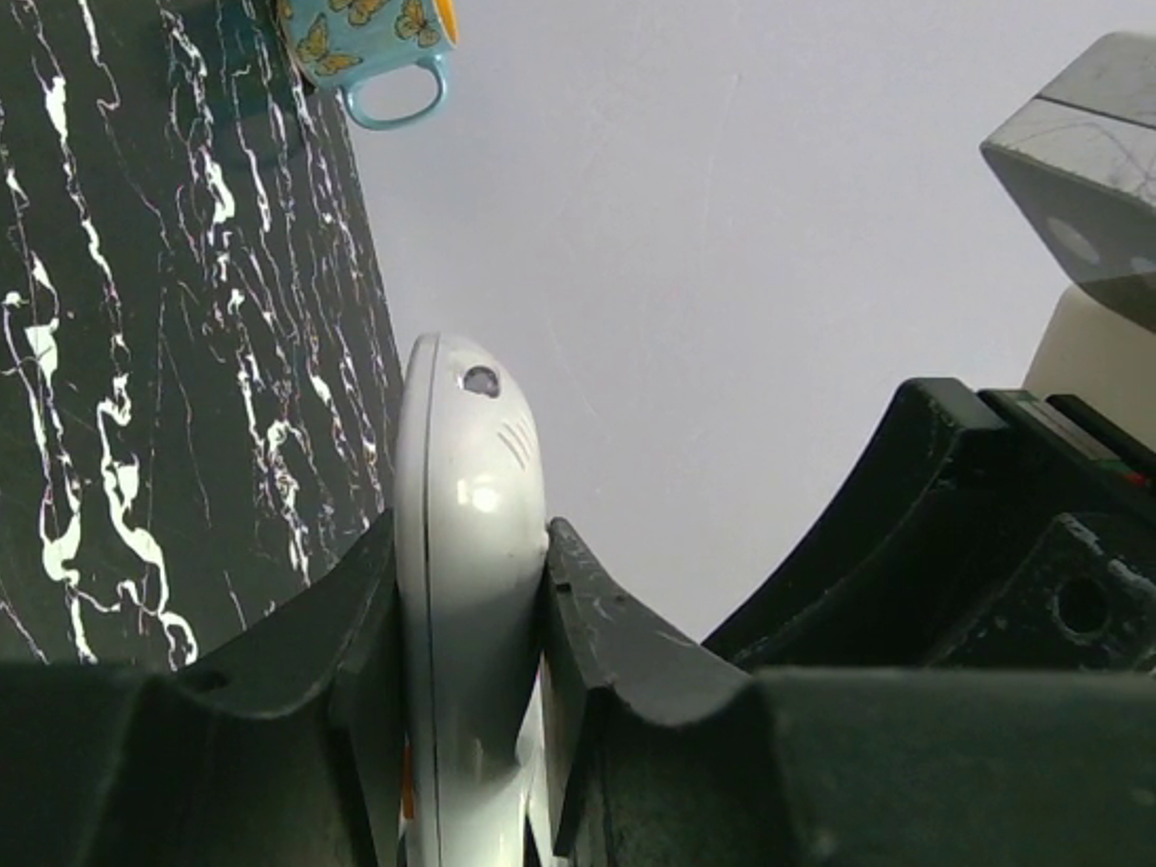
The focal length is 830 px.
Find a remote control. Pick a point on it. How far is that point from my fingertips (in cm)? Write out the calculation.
Where the fingertips would meet: pixel (473, 534), depth ≈ 14.9 cm
Remote control: pixel (465, 441), depth ≈ 10.7 cm
Forward = object depth − fingertip depth = 10.7 − 14.9 = -4.2 cm
Right of the fingertips ≈ -0.1 cm
Down from the fingertips ≈ -1.7 cm
Total distance = √(forward² + right² + down²) = √((-4.2)² + (-0.1)² + (-1.7)²) = 4.5 cm
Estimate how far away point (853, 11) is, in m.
0.683
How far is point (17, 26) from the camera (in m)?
0.321
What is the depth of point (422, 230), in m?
0.765
